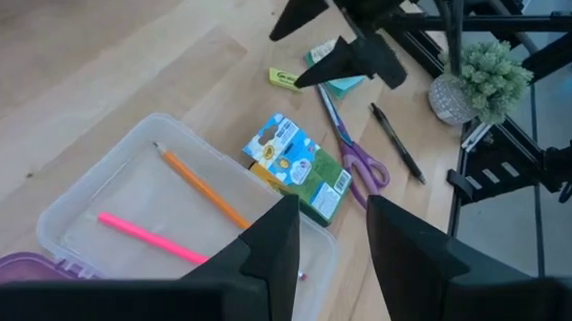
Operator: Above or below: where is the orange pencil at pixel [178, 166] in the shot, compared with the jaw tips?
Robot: Above.
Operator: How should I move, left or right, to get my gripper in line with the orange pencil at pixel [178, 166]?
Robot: left
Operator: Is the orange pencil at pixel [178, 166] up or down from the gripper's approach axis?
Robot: down
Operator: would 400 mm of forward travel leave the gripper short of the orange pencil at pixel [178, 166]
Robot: No.
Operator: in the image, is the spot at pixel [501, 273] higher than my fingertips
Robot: No.
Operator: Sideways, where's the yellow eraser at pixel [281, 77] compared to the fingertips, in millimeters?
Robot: left 39
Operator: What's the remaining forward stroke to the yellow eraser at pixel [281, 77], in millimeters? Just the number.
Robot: 338
